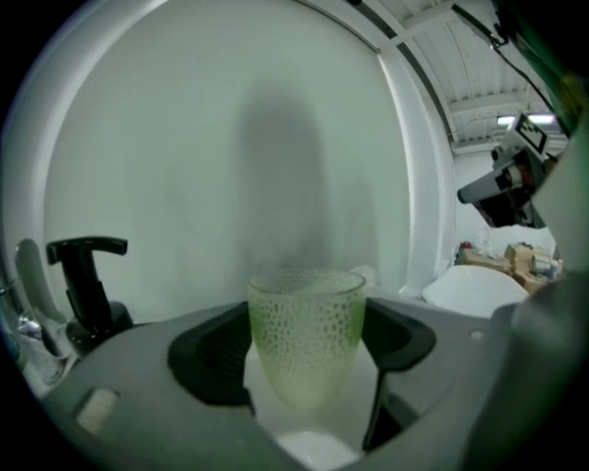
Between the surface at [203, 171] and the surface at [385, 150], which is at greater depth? the surface at [385, 150]
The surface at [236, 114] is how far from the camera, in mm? about 222 millimetres
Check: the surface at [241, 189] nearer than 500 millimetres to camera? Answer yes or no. yes
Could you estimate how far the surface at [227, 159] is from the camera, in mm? about 230 millimetres
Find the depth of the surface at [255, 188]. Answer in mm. about 262 millimetres
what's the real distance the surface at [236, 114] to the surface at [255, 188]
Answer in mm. about 170 millimetres
